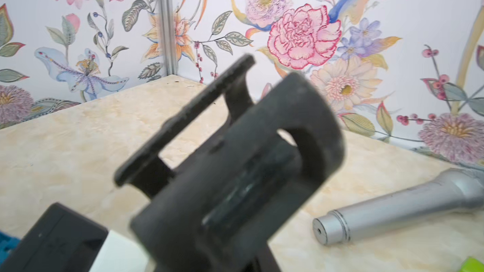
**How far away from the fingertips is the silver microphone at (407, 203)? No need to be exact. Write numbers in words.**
two hundred eighty-five millimetres

